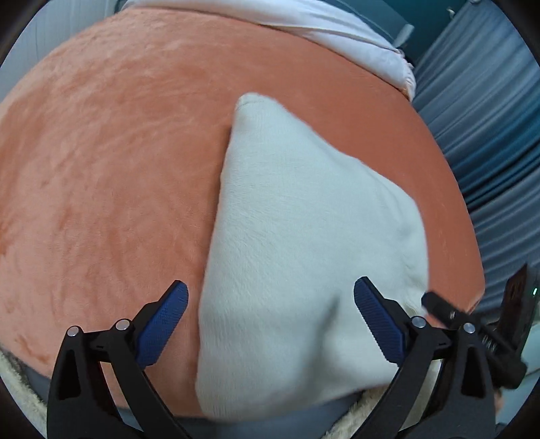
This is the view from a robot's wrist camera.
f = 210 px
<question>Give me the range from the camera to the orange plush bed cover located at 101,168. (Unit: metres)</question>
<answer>It's 0.145m away.</answer>
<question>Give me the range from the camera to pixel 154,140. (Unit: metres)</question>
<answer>It's 0.179m away.</answer>
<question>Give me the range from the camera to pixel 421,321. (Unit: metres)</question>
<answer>It's 0.061m away.</answer>
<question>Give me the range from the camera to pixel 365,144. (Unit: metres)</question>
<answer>It's 0.367m away.</answer>
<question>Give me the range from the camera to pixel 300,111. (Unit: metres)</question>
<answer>It's 0.311m away.</answer>
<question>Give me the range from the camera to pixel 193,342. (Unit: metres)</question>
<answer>It's 0.135m away.</answer>
